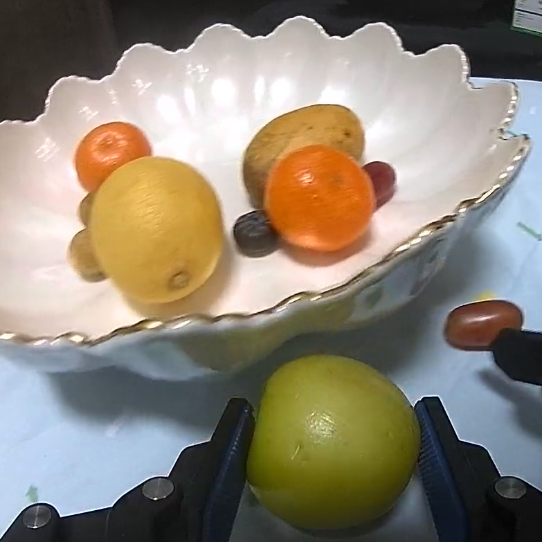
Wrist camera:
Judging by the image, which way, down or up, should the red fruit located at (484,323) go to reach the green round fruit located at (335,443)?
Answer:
Down.
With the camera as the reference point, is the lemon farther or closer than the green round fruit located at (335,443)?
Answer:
Farther.
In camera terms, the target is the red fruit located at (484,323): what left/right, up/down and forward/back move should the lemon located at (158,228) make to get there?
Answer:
Right by 4.5 inches / down by 1.3 inches / forward by 0.6 inches.
